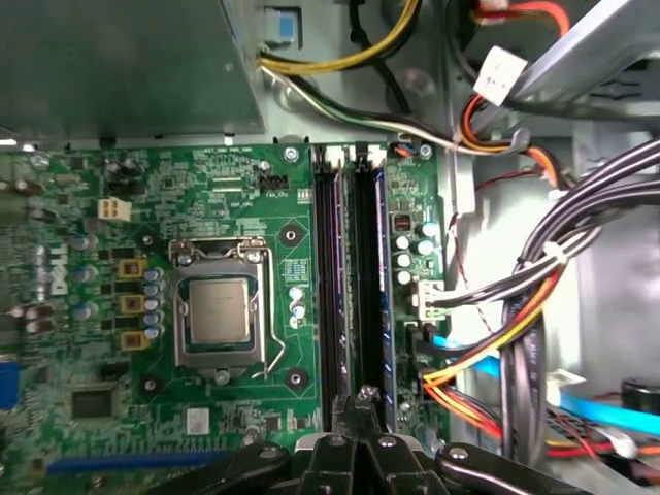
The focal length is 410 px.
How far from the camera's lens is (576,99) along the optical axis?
0.164 meters

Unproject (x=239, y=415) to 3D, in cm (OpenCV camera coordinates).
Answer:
(-4.6, 8.4, 21.1)

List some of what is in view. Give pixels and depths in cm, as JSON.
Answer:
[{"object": "CPU socket", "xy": [220, 310], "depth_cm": 20.8}, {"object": "green motherboard", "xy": [71, 414], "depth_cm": 20.7}]

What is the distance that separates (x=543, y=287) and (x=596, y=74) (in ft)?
0.269

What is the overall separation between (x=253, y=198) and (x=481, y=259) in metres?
0.133

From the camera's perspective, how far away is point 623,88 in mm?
232

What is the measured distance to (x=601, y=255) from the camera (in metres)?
0.241

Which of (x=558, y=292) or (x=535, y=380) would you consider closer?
(x=535, y=380)

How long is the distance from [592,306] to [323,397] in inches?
6.55

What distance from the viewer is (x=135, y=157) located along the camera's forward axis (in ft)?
0.709

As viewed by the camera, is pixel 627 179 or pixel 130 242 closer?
pixel 627 179

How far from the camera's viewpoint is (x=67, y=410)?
8.17 inches

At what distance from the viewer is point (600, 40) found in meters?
0.118

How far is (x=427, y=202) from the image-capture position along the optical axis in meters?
0.221

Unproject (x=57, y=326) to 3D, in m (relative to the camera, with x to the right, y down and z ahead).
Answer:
(-0.141, 0.038, 0.210)

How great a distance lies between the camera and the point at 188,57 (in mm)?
145

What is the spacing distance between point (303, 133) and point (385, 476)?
0.607 feet

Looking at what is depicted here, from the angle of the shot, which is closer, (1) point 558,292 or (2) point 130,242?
(2) point 130,242
